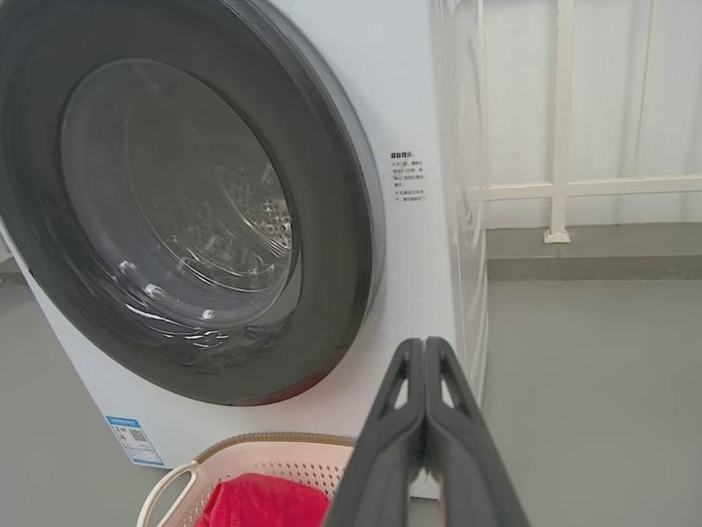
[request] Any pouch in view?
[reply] no
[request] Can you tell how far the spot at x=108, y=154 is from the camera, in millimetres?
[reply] That's 613 mm.
